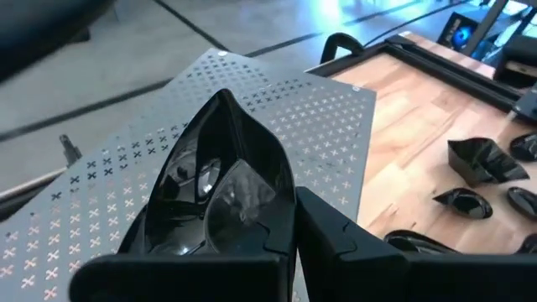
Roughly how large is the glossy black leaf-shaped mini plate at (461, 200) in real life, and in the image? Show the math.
Physical span ≈ 7.0 cm
Edge pixels: (445, 192), (491, 215)
Span in pixels = √((491 - 445)² + (215 - 192)²) = 51 px
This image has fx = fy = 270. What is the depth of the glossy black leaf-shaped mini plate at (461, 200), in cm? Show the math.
Distance from the camera = focal length × physical span / span in pixels = 270 × 7.0 / 51 = 37.1 cm
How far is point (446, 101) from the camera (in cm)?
56.6
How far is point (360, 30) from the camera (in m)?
3.012
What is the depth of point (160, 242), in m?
0.124
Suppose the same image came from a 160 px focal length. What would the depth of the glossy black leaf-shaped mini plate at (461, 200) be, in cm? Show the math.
Distance from the camera = focal length × physical span / span in pixels = 160 × 7.0 / 51 = 22.0 cm
